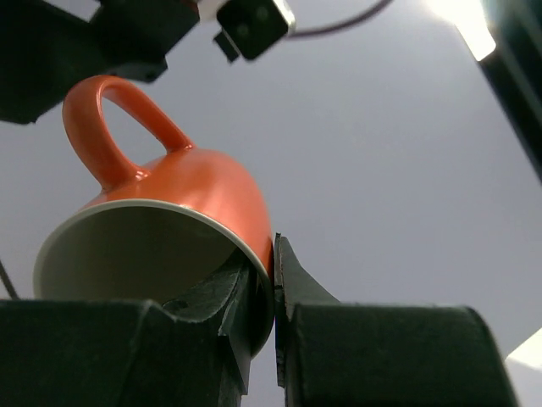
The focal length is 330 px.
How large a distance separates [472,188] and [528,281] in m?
0.241

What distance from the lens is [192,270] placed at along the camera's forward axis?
0.554 ft

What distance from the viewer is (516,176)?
0.798m

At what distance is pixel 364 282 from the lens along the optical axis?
676 mm

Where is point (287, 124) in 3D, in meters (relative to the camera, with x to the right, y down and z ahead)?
(0.021, -0.165, 0.708)

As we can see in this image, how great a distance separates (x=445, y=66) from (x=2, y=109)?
914mm

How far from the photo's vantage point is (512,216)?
30.50 inches

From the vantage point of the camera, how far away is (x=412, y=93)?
0.783m

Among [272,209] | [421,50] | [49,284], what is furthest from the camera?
[421,50]

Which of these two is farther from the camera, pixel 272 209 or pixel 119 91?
pixel 272 209

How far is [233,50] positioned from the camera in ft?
0.815

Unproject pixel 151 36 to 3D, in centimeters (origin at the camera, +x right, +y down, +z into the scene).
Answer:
(-8.2, -10.7, 21.5)

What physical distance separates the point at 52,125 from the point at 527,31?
196.4cm

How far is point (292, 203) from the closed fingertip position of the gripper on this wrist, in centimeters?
53.0

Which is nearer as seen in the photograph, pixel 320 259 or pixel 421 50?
pixel 320 259

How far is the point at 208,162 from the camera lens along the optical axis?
0.477ft

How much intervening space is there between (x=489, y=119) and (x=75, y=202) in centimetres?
93.8

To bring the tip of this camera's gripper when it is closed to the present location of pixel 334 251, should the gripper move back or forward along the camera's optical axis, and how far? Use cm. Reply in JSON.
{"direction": "forward", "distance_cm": 52.7}

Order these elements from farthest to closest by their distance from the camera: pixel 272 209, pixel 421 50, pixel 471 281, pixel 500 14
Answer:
pixel 500 14, pixel 421 50, pixel 471 281, pixel 272 209

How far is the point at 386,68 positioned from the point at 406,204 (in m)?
0.328

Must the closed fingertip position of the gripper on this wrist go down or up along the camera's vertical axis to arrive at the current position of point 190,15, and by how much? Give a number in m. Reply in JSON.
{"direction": "up", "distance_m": 0.138}

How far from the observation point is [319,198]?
0.691 m

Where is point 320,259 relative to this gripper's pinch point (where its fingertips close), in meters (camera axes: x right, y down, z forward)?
(0.091, 0.096, 0.519)

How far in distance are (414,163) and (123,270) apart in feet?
2.359

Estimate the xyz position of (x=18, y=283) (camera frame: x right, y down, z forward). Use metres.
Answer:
(-0.449, 0.141, 0.570)

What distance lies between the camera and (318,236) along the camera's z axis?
675 millimetres
